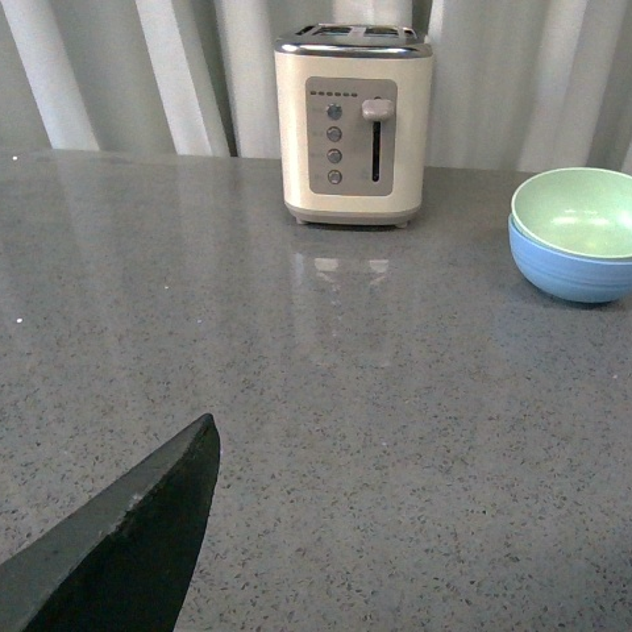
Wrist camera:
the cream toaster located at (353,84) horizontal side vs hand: left
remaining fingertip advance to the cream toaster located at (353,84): 44 centimeters
